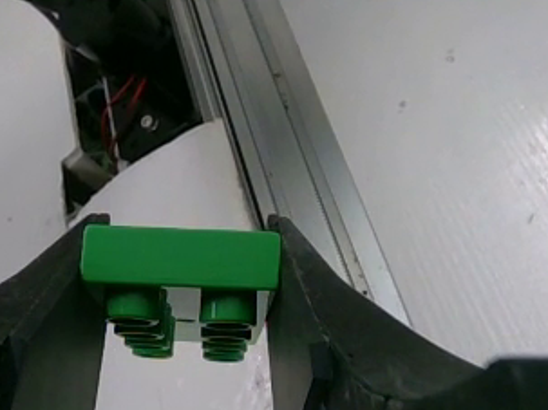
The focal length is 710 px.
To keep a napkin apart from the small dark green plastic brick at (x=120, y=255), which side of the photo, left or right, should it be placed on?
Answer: right
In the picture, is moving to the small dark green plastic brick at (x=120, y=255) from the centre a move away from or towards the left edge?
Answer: towards
